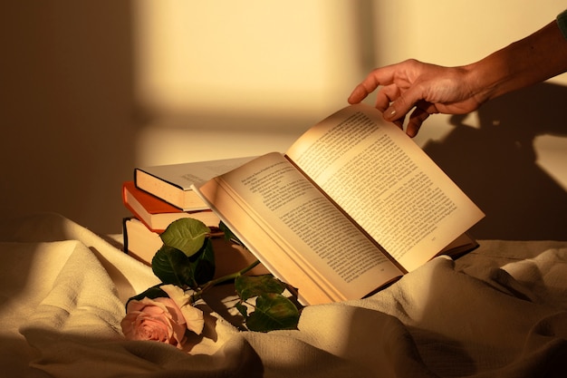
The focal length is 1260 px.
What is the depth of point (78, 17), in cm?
209.3
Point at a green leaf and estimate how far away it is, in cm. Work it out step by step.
Pixel: (273, 314)
Edges: (247, 317), (298, 310)
Apparent size = √((298 − 247)² + (317 − 310)²) = 51 px
Real size ≈ 5.5 cm
Distance = focal length × real size ÷ apparent size = 1260 × 5.5 ÷ 51 = 135.9 cm
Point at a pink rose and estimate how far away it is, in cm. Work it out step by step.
Pixel: (163, 317)
Edges: (120, 323), (202, 313)
Apparent size = √((202 − 120)² + (323 − 313)²) = 83 px
Real size ≈ 8.6 cm
Distance = focal length × real size ÷ apparent size = 1260 × 8.6 ÷ 83 = 130.6 cm
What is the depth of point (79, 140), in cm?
215.5
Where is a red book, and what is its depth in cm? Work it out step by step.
Pixel: (159, 209)
Edges: (122, 198), (217, 226)
Apparent size = √((217 − 122)² + (226 − 198)²) = 99 px
Real size ≈ 12.2 cm
Distance = focal length × real size ÷ apparent size = 1260 × 12.2 ÷ 99 = 155.3 cm
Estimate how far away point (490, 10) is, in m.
2.168
